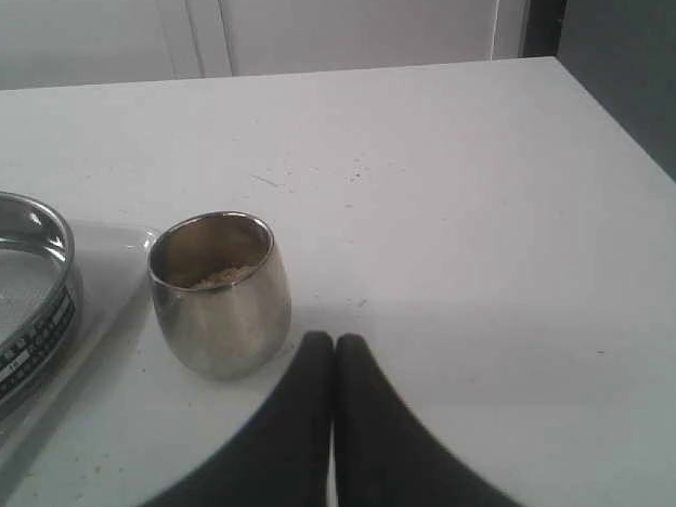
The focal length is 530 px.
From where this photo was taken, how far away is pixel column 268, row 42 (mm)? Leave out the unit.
1078

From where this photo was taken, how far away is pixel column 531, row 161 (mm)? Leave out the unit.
484

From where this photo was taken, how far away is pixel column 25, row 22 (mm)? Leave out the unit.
1027

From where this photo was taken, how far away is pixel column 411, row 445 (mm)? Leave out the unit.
77

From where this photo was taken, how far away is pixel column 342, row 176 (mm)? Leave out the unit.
488

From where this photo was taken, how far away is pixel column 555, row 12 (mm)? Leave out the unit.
1017

